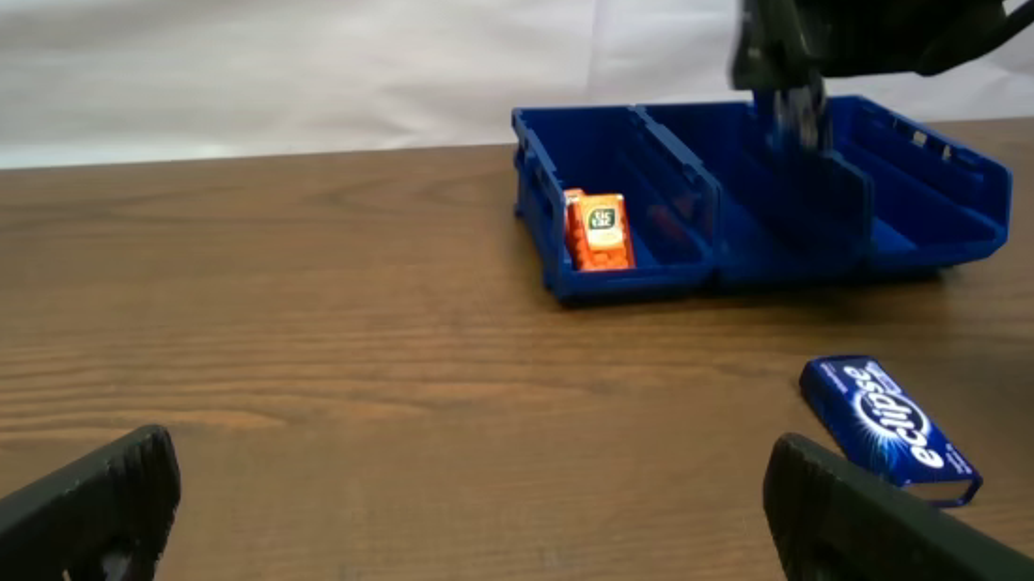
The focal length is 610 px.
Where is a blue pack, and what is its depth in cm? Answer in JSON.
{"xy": [888, 433], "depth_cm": 27.6}
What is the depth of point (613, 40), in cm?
58.1
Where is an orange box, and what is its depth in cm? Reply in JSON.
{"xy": [598, 224], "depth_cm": 40.1}
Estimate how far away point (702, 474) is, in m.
0.290
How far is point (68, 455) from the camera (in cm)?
30.0
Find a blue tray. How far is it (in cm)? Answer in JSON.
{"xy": [892, 207], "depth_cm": 46.7}
